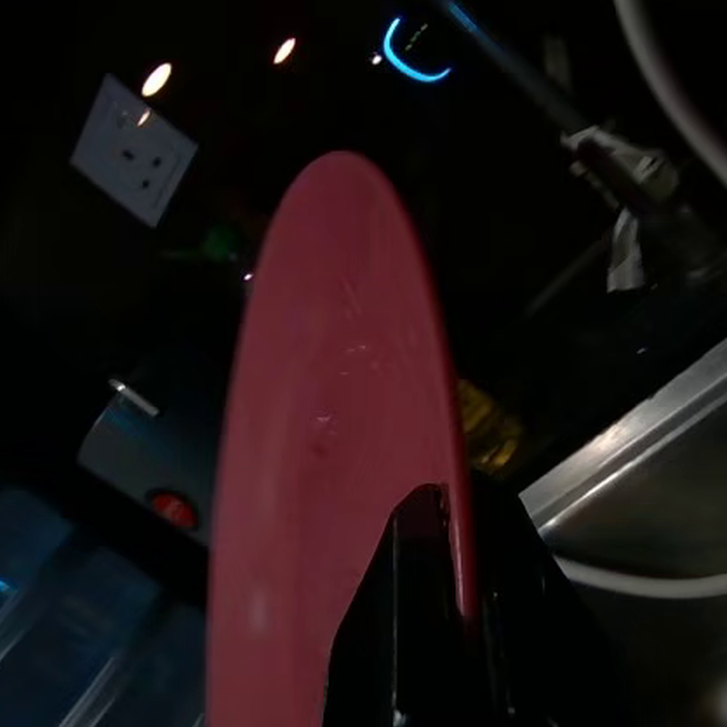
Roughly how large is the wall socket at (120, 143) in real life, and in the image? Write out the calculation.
True size ≈ 8.0 cm
Opposite edges: (89, 118), (175, 187)
Apparent size = √((175 − 89)² + (187 − 118)²) = 110 px
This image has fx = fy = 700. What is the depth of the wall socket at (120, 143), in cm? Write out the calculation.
Distance = focal length × true size / apparent size = 700 × 8.0 / 110 = 50.9 cm
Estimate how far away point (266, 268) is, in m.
0.206
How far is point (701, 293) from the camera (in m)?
0.422
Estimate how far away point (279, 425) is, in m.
0.221
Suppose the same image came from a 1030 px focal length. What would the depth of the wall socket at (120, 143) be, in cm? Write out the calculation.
Distance = focal length × true size / apparent size = 1030 × 8.0 / 110 = 74.9 cm
